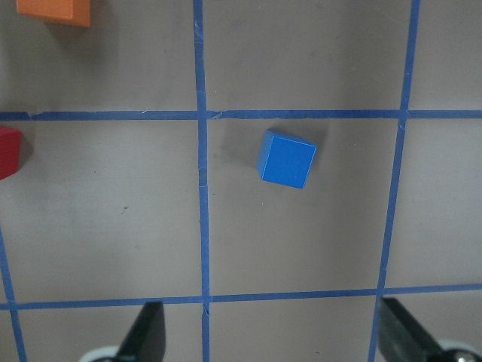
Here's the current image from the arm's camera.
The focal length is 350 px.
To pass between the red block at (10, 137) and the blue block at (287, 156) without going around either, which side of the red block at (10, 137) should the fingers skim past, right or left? Right
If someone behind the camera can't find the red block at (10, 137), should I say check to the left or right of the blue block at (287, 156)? Left
